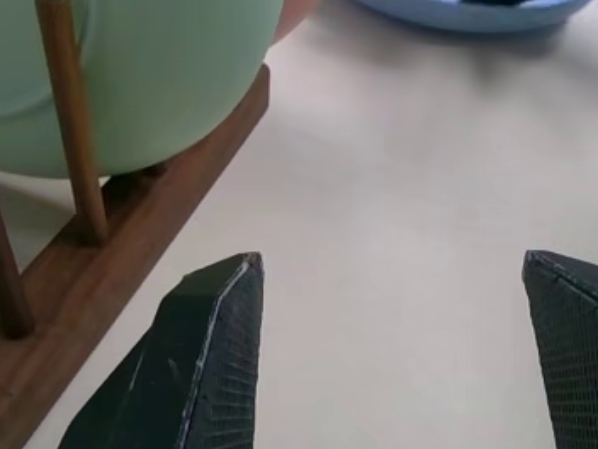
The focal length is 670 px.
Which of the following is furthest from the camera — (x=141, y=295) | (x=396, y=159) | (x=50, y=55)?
(x=396, y=159)

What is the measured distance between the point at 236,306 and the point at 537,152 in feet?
0.815

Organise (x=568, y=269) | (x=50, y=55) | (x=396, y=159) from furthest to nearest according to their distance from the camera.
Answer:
(x=396, y=159) > (x=50, y=55) > (x=568, y=269)

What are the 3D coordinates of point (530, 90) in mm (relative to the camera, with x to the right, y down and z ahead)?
(122, -70, 345)

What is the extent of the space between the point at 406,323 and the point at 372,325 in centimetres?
1.1

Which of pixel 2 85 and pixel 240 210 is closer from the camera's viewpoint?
pixel 2 85

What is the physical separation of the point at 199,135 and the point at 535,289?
0.439 feet

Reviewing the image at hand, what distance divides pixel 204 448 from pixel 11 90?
0.156 meters

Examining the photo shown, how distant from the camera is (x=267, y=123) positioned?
0.301 m

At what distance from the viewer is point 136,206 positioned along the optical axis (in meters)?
0.226

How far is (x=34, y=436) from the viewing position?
18.2 centimetres

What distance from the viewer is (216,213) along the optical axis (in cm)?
25.4

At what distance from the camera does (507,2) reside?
38.5cm

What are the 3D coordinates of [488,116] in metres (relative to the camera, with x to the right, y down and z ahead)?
(0.092, -0.052, 0.322)

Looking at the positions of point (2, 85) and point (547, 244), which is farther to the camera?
point (547, 244)

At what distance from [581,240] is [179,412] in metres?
0.229

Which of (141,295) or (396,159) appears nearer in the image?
(141,295)

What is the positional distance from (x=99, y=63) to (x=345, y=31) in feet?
0.740

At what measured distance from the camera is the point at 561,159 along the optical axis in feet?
0.986

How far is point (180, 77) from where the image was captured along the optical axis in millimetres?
179

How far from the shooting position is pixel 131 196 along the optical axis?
23.0cm

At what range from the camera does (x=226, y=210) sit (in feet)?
0.840

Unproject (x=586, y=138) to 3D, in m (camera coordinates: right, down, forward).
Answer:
(0.139, -0.041, 0.315)
